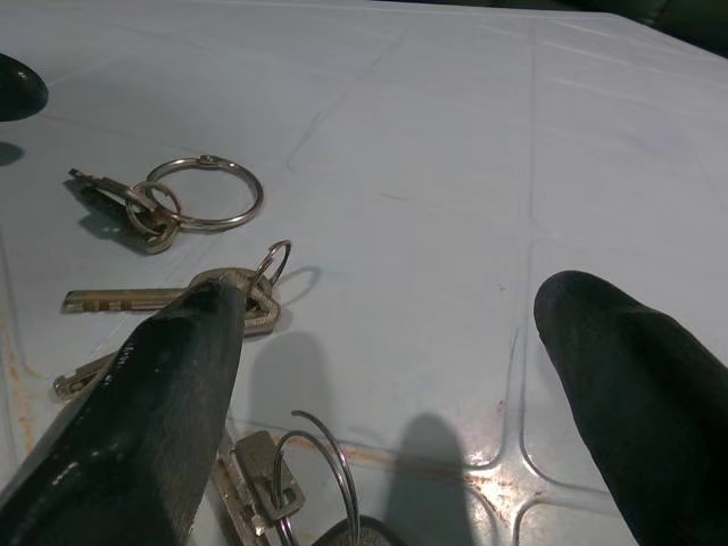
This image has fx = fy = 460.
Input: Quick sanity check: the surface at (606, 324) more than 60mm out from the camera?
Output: Yes.
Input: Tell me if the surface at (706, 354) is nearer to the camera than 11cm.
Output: Yes.
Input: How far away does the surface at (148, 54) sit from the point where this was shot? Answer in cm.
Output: 24.7
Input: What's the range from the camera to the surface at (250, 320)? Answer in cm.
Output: 13.0
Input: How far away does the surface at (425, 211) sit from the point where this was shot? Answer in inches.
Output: 7.5
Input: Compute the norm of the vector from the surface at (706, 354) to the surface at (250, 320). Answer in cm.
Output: 10.3
